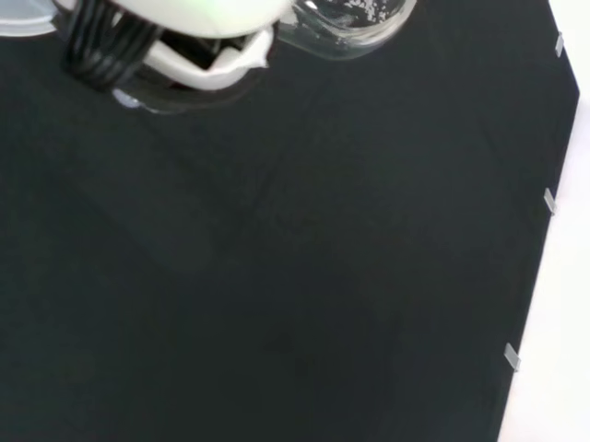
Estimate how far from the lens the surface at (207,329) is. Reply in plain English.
Looking through the camera, the surface at (207,329) is about 37.8 centimeters away.
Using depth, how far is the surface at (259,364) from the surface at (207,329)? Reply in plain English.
Straight-line distance, the surface at (259,364) to the surface at (207,329): 5.7 centimeters.
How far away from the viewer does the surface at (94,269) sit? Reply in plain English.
The surface at (94,269) is at a depth of 31.9 centimeters.
